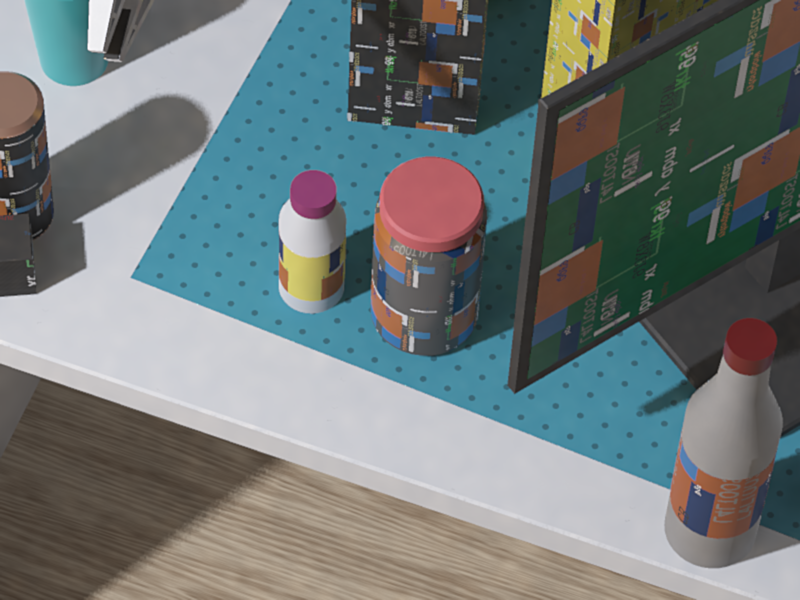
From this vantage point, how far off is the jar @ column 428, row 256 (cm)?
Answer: About 224 centimetres
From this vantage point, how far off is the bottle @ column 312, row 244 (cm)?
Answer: About 229 centimetres
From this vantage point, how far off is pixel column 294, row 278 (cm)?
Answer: About 233 centimetres
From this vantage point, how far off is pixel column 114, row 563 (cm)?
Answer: About 319 centimetres
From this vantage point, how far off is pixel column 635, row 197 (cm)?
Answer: About 211 centimetres
